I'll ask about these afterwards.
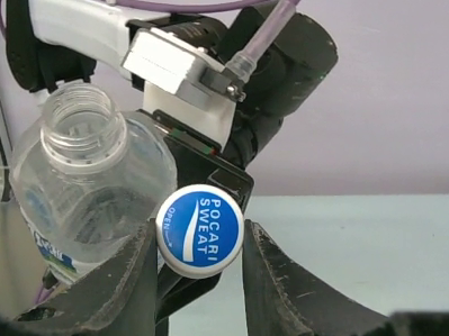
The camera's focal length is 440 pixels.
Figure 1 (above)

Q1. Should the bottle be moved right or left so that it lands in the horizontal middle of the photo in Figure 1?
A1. right

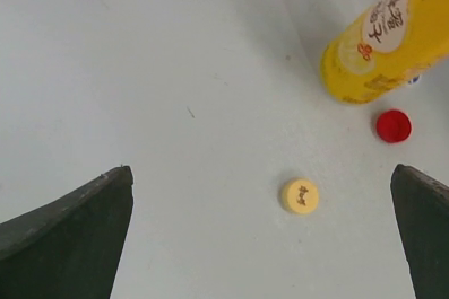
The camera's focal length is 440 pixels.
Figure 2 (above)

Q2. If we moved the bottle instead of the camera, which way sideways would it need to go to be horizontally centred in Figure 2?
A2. left

